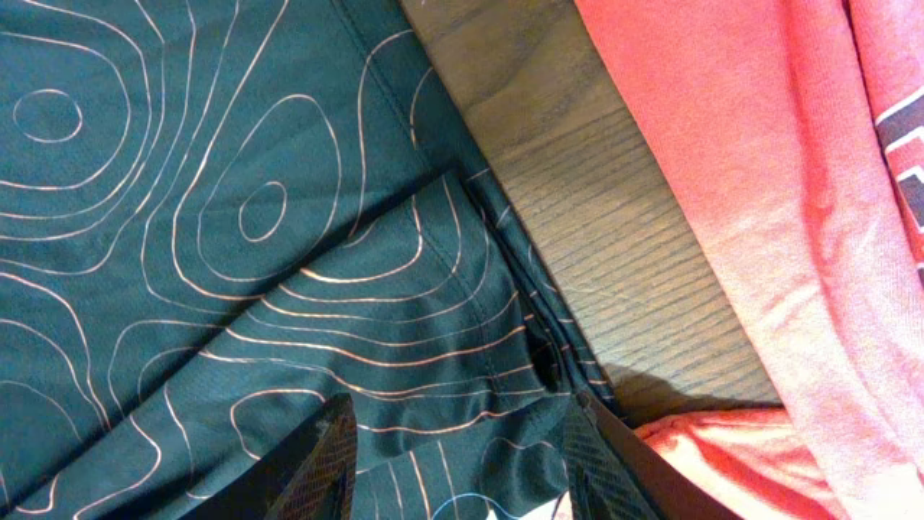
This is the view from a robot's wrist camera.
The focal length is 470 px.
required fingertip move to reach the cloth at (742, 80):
right: 8.9 centimetres, up: 6.1 centimetres and forward: 8.5 centimetres
